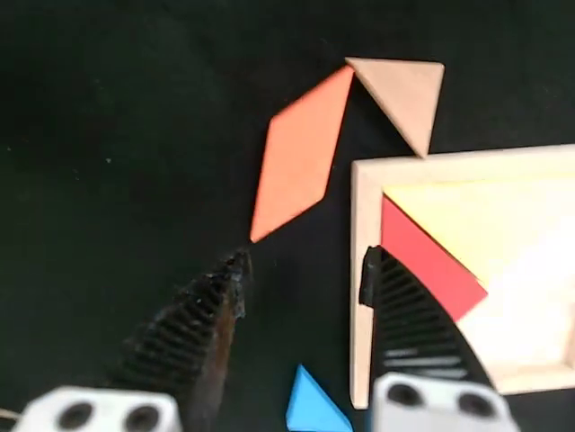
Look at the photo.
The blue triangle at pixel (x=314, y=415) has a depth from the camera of 21.6 cm.
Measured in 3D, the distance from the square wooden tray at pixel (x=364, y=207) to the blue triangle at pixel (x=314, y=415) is 11.8 cm.
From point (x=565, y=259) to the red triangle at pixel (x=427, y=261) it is 7.1 cm.
